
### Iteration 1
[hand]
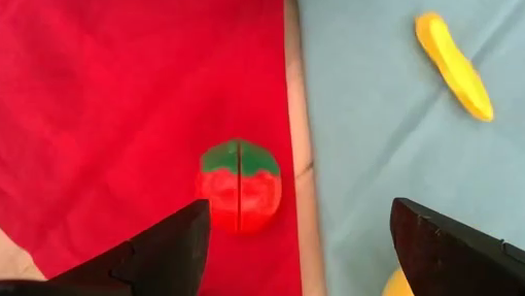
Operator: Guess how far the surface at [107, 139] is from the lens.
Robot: 19.2 cm.
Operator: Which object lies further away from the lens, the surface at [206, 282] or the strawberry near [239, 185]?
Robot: The surface at [206, 282].
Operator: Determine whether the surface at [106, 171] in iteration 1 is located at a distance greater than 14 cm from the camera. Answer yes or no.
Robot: Yes.

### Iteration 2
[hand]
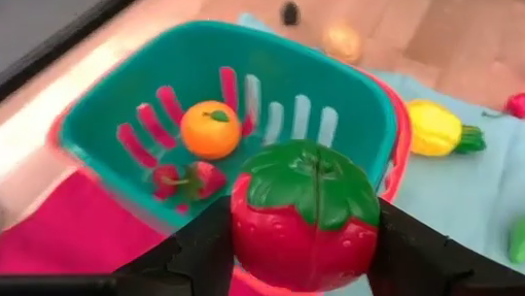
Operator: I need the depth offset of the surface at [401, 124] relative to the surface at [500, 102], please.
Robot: -12.1 cm.
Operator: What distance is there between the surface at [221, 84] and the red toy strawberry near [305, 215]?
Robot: 26.2 cm.
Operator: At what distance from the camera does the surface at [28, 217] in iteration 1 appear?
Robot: 18.8 cm.
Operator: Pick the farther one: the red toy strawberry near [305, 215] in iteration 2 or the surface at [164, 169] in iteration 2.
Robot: The surface at [164, 169] in iteration 2.
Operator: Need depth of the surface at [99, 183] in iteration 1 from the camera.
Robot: 18.9 cm.
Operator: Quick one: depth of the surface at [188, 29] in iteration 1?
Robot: 19.7 cm.
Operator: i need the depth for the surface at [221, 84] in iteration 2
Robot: 32.4 cm.
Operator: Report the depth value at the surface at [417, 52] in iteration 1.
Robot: 18.9 cm.
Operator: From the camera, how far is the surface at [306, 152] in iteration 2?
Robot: 9.2 cm.
